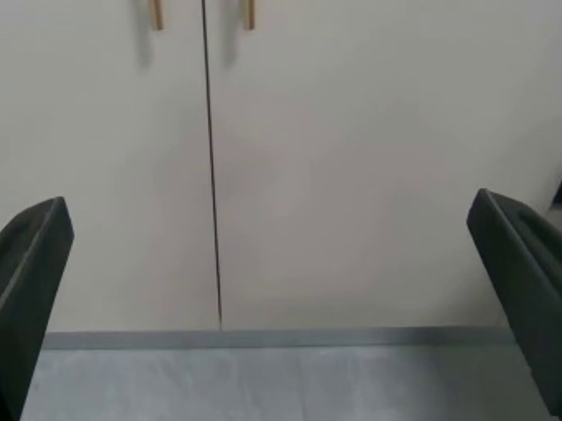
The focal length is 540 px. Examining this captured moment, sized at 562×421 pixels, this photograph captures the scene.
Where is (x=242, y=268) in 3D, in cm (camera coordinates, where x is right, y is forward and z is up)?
(-5.3, 68.3, -7.4)

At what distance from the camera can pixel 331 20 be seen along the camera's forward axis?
496mm

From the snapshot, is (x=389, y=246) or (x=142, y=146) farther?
(x=389, y=246)

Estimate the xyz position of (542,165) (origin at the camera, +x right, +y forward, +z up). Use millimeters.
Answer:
(291, 628, 49)

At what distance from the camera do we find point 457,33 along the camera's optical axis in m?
0.518

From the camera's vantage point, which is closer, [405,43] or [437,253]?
[405,43]

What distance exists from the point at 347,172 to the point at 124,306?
34.8cm

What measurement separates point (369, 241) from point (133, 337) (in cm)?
40.8

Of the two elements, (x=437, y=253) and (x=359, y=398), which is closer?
(x=437, y=253)

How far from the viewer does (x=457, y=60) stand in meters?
0.536

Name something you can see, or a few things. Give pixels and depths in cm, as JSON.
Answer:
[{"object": "cabinet doors", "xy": [367, 131], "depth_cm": 57.5}]

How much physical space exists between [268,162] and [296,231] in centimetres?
10.8

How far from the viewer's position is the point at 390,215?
0.651 metres

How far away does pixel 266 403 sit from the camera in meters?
0.783

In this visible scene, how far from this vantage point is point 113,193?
1.931 ft

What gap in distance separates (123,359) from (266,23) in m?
0.573

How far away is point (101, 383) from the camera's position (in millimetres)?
781

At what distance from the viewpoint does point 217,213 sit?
2.046 ft
